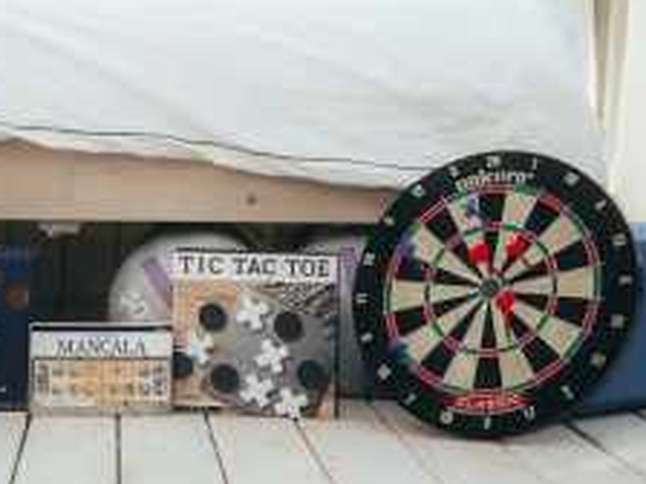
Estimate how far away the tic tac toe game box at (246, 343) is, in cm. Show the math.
Edge pixels: (172, 333), (339, 333)
True size ≈ 24.3 cm
Apparent size = 339 − 172 = 167 px
Focal length ≈ 1490 px
Distance = focal length × true size / apparent size = 1490 × 24.3 / 167 = 216.8 cm
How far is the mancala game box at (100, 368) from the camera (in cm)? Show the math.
Edge pixels: (28, 368), (172, 368)
True size ≈ 21.1 cm
Apparent size = 172 − 28 = 144 px
Distance = focal length × true size / apparent size = 1490 × 21.1 / 144 = 218.3 cm
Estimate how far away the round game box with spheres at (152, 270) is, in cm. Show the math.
Edge pixels: (113, 322), (211, 231)
True size ≈ 21.0 cm
Apparent size = √((211 − 113)² + (322 − 231)²) = 134 px
Distance = focal length × true size / apparent size = 1490 × 21.0 / 134 = 233.5 cm
